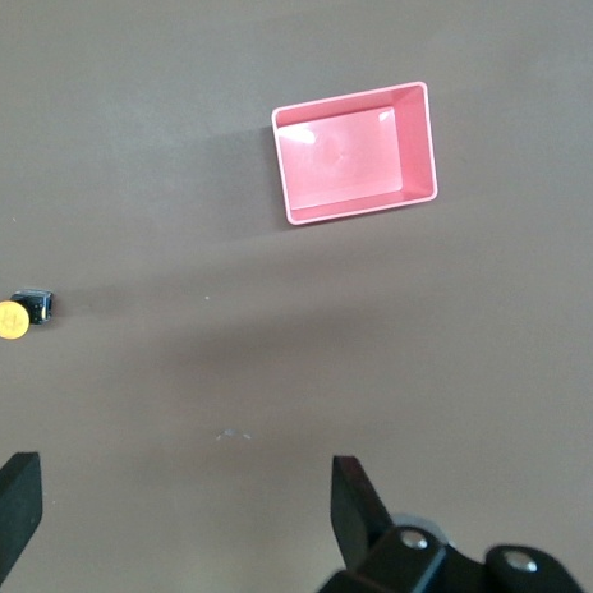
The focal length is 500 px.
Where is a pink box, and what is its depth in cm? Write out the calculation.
Position in the image: (355, 152)
Opposite edges: (281, 167), (430, 140)
Span in the image = sqrt((430 - 281)**2 + (167 - 140)**2) = 151 px
Physical span ~ 14.9 cm
Depth = focal length * physical span / span in the image = 500 * 14.9 / 151 = 49.3 cm
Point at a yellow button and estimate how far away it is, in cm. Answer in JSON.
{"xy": [9, 318], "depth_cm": 48.7}
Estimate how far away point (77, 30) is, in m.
0.504
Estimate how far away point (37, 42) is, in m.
0.507
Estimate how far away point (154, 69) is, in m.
0.512
